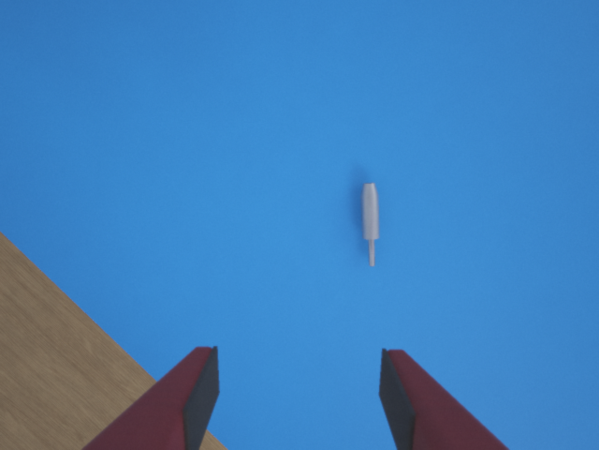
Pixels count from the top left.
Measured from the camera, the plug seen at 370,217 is 0.174 m away.
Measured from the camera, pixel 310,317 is 0.198 m away.
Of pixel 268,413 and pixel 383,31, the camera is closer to pixel 383,31.
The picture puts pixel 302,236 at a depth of 0.187 m.
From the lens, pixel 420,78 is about 0.168 m away.
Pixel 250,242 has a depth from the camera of 0.188 m.
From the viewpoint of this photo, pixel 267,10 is 0.161 m away.
